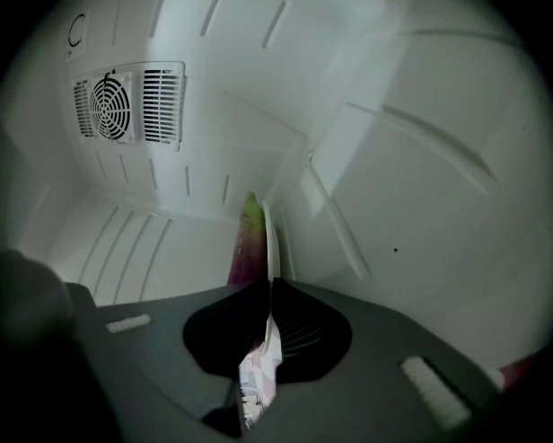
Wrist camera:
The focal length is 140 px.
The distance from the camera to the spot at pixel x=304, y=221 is 12.7 cm.
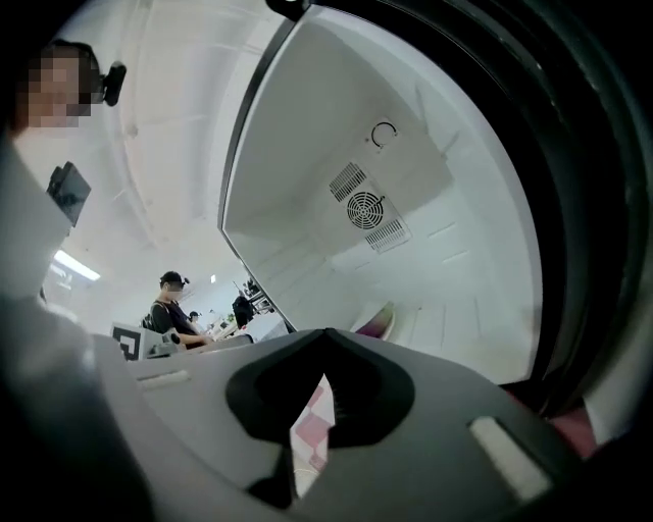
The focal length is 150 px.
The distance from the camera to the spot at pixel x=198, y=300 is 317.3 cm.
